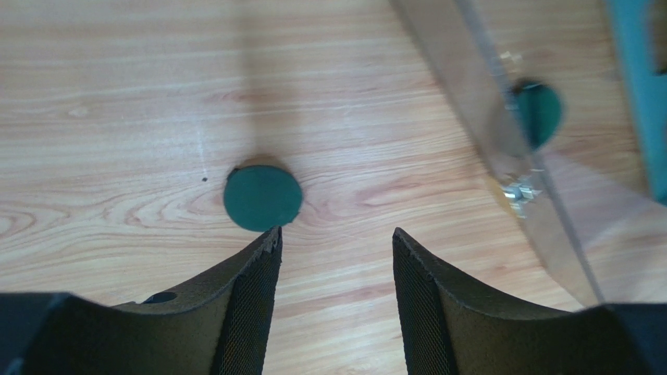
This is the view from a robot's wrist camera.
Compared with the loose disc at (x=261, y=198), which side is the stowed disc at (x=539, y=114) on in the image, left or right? Right
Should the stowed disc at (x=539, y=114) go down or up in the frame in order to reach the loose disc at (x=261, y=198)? Down
